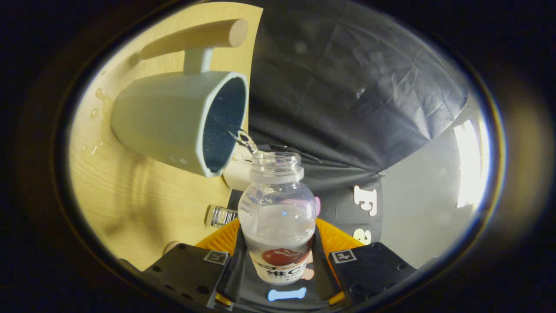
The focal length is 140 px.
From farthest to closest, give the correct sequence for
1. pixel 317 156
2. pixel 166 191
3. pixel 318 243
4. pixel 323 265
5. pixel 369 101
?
1. pixel 317 156
2. pixel 369 101
3. pixel 166 191
4. pixel 318 243
5. pixel 323 265

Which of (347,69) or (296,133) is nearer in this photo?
(347,69)

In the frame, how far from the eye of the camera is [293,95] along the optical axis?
0.738m

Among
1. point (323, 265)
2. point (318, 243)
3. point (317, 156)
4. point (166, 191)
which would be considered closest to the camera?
point (323, 265)

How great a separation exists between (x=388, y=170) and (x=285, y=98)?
57.44 inches

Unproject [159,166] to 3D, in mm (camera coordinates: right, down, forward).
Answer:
(-206, 9, 175)

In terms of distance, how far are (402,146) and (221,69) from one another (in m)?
1.358

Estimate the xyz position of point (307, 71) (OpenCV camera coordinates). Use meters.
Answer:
(0.136, -0.539, 0.587)

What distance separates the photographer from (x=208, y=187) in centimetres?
39.1

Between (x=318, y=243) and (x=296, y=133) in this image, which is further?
(x=296, y=133)

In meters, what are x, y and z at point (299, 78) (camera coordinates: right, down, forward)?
(0.101, -0.510, 0.635)

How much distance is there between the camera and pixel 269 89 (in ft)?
2.350

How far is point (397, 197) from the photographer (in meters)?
1.137

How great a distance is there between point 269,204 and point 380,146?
121.1cm

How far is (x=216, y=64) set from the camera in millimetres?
200

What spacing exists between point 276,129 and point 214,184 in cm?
69.6

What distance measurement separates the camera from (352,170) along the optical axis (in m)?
1.237

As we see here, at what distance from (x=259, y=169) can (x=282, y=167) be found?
0.016m

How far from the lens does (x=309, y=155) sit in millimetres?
1185

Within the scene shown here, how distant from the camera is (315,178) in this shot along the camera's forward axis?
42.72 inches

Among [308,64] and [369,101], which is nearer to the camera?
[308,64]

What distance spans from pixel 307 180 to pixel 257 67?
935 mm

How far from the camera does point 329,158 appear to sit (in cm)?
120.0
